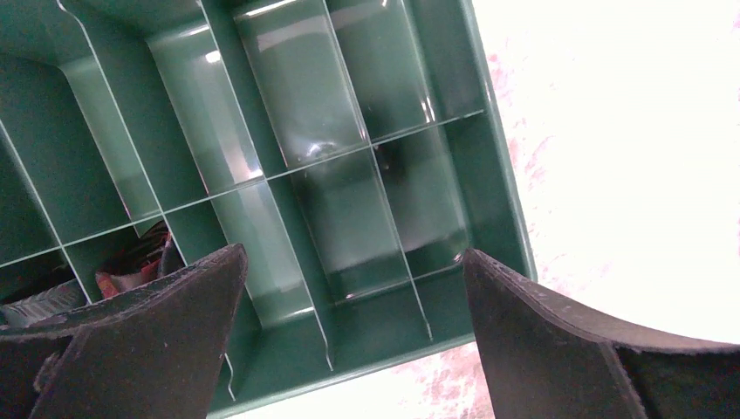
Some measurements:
Horizontal alignment with the green divided tray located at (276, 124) requires moving which way, left or right?
=> left
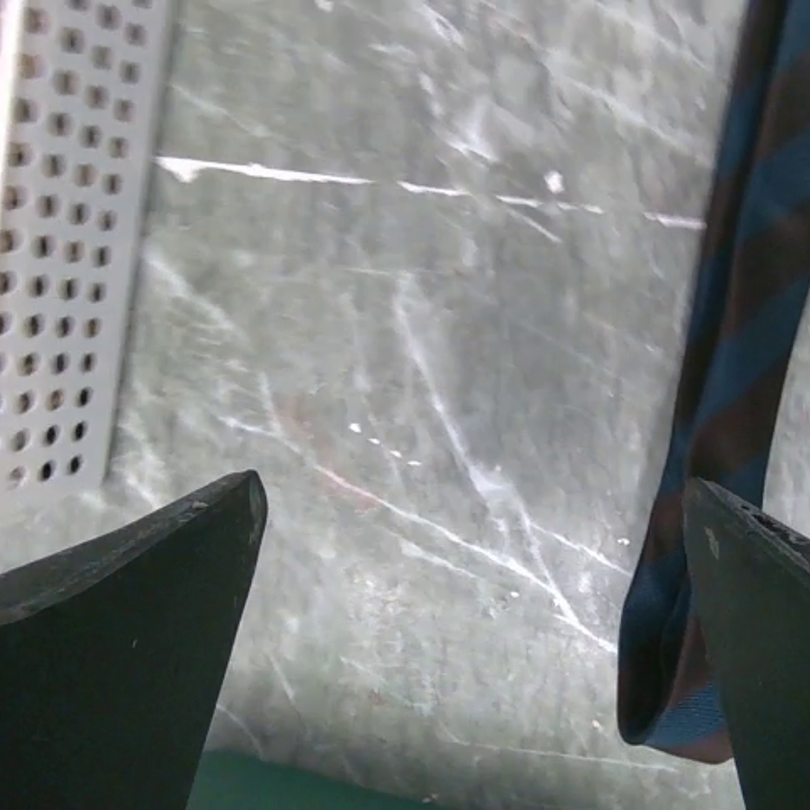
Horizontal alignment with the fabric located at (809, 37) requires moving which way, left or right?
=> right
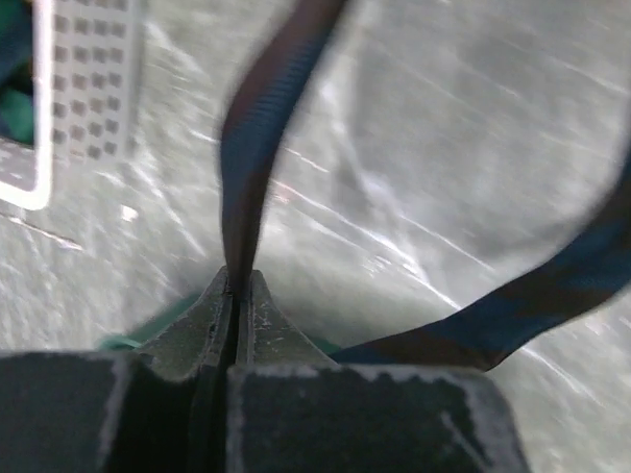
Horizontal alignment with the white basket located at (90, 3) requires moving which way, left or right?
=> left
